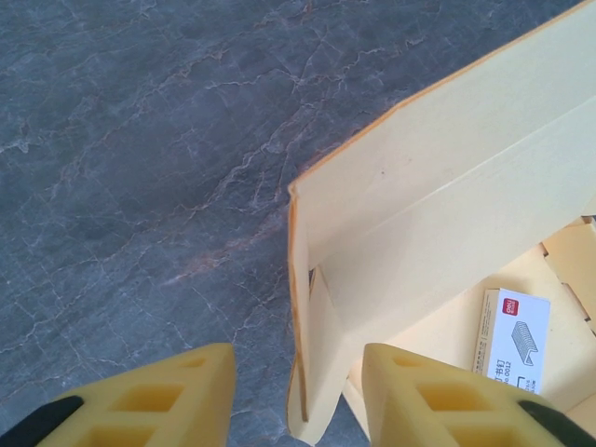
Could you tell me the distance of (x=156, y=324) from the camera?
0.20 metres

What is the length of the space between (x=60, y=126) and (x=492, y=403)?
0.24m

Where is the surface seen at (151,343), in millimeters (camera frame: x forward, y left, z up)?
(200, 78, -65)

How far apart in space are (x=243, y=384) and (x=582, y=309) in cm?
21.2

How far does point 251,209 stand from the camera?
217 mm

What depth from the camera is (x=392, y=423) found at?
6.8cm

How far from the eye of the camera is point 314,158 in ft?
0.74

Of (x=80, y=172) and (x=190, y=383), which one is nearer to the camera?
(x=190, y=383)

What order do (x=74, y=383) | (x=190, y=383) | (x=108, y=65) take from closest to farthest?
1. (x=190, y=383)
2. (x=74, y=383)
3. (x=108, y=65)

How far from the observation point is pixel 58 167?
210 millimetres

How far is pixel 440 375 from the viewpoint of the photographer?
72 mm

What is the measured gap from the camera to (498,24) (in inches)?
10.05

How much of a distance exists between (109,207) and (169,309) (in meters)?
0.07

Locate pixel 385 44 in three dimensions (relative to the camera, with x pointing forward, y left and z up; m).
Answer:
(0.244, -0.061, 0.121)

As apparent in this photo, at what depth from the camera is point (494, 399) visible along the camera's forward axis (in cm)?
6.3

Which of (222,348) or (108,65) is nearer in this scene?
(222,348)

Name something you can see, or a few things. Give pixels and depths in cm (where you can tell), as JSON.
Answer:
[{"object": "staple packet", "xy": [514, 326], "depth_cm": 20.4}, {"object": "paper box", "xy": [438, 214]}]

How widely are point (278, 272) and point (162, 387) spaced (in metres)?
0.14
